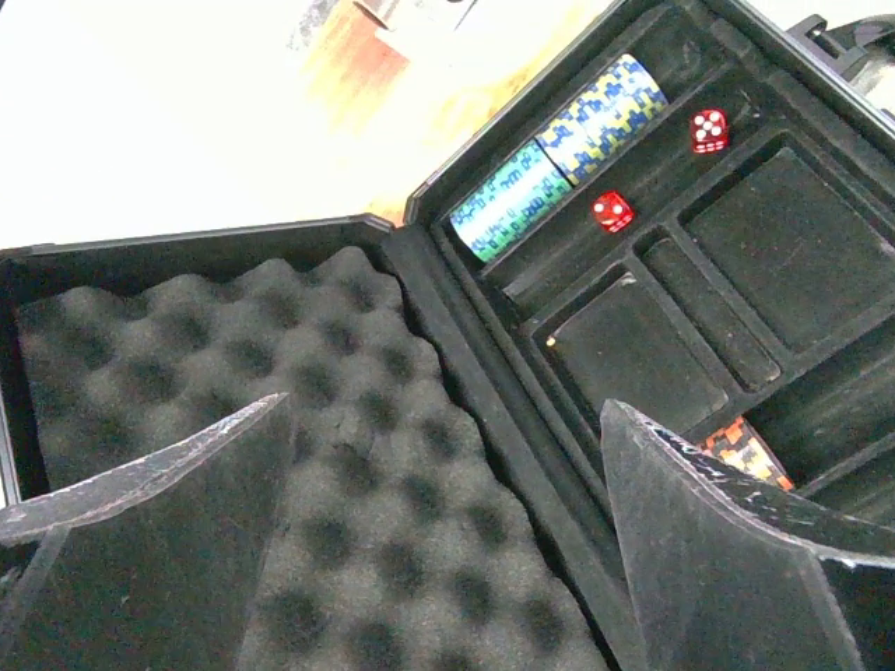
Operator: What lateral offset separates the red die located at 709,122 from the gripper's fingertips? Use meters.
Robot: right by 0.130 meters
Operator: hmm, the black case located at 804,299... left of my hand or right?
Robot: right
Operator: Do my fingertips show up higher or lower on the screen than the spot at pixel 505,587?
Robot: higher
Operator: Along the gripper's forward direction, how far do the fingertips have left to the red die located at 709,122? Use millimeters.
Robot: 210 millimeters
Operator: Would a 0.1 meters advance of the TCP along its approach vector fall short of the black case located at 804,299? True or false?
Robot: true
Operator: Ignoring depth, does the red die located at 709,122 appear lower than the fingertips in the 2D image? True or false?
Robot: false
